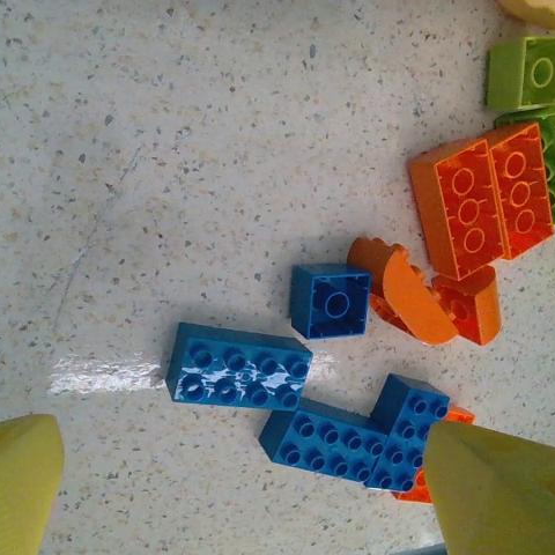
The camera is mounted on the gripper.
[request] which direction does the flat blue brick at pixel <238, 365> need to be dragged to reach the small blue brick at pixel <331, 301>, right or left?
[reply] Right.
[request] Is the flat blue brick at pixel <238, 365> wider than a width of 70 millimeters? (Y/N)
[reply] N.
